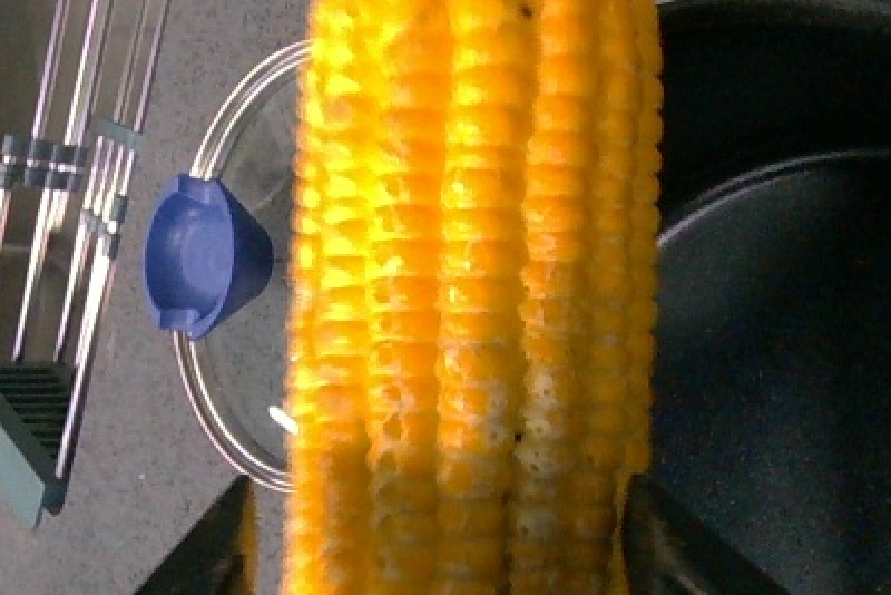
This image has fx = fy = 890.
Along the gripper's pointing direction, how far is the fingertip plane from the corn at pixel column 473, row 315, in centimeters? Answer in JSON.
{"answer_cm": 1.1}
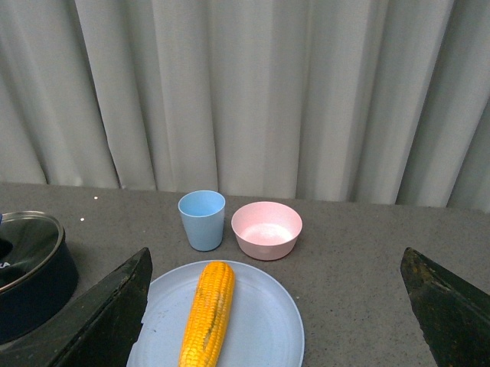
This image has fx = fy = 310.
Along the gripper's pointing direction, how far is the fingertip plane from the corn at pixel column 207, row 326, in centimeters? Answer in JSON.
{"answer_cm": 14.1}
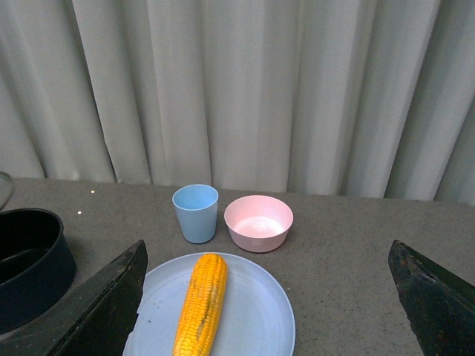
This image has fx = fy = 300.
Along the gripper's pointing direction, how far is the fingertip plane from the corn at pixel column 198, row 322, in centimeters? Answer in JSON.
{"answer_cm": 13.2}
